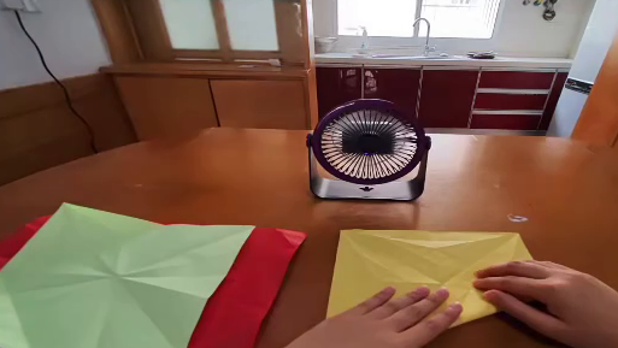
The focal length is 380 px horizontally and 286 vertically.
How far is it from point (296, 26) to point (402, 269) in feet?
5.628

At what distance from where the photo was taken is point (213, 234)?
0.448 metres

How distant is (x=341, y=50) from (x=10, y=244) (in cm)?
329.9

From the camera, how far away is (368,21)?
338.5 cm

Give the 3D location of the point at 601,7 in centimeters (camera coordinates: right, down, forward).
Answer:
(179.8, -136.0, 226.9)

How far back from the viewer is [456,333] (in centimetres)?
27.5

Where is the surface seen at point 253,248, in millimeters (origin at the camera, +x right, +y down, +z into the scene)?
(-57, 107, 416)

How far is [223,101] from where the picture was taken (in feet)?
5.970

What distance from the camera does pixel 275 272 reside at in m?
0.366

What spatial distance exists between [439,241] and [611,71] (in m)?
1.996

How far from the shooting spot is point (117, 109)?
185.8 cm

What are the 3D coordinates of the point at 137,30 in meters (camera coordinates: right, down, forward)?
(-0.744, -0.840, 1.979)

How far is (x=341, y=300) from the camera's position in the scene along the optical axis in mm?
326

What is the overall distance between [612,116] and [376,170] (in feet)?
5.908

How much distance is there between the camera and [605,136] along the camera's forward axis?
169.8 cm

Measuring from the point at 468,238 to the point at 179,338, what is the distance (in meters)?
0.310

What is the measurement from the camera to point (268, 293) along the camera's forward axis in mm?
335

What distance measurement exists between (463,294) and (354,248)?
13.0 cm
